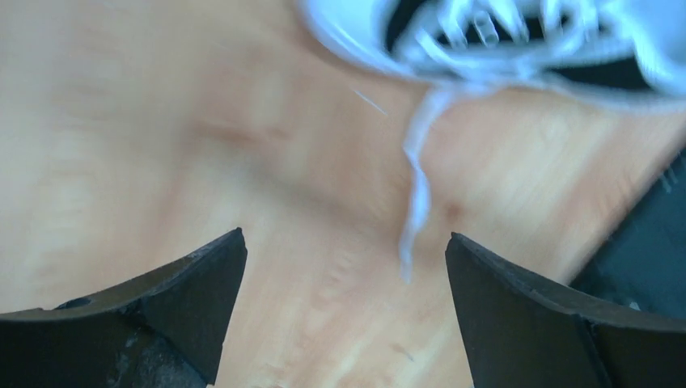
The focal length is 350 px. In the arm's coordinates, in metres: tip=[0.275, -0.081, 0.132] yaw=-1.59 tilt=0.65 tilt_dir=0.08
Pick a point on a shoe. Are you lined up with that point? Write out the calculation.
Shoe: pixel (596, 50)
Spot straight below the gripper: (357, 183)
Gap right in the image ≈ 0.114 m
Gap up in the image ≈ 0.082 m
Image right, in the arm's axes = (cos(yaw), sin(yaw)) = (cos(-1.59), sin(-1.59)) = (-0.019, -1.000)
Image up, in the arm's axes = (-sin(yaw), cos(yaw)) = (1.000, -0.019)
Move = gap right × image right + gap up × image up = 0.114 × (-0.019, -1.000) + 0.082 × (1.000, -0.019) = (0.080, -0.116) m
Goal = tip + move = (0.275, -0.081) + (0.080, -0.116) = (0.355, -0.197) m
Distance to move = √(0.080² + (-0.116)²) = 0.141 m
Lined up (within 0.02 m)? 0.141 ≥ 0.02, so no
